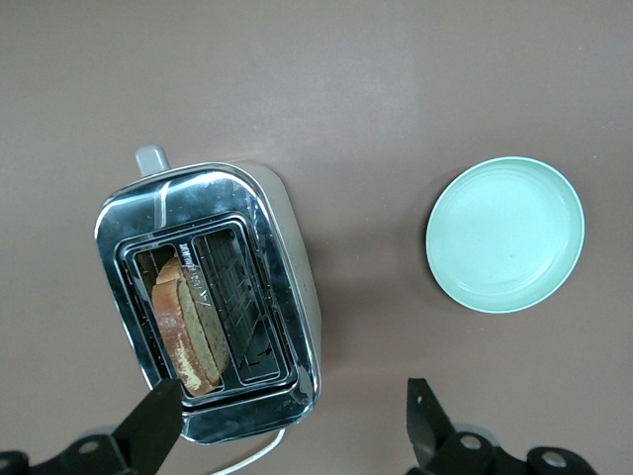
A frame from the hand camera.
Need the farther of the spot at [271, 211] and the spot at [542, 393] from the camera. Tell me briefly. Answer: That's the spot at [542, 393].
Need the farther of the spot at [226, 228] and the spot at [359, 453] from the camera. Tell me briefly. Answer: That's the spot at [359, 453].
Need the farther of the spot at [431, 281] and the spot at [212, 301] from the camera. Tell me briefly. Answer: That's the spot at [431, 281].
